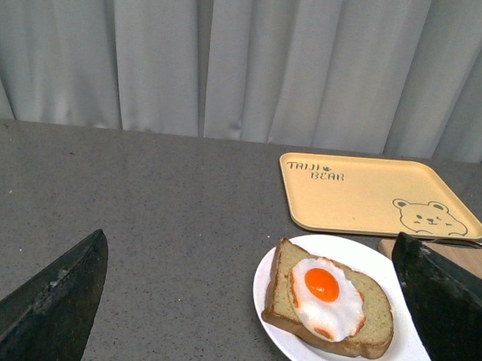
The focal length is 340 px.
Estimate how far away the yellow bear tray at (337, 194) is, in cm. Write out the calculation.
Physical size ≈ 31.5 cm
Opposite edges: (286, 190), (461, 202)
Size in the image = √((461 - 286)² + (202 - 190)²) = 175 px
Distance = focal length × physical size / size in the image = 340 × 31.5 / 175 = 61.2 cm
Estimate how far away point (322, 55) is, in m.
0.630
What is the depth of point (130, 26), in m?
0.636
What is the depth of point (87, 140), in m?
0.723
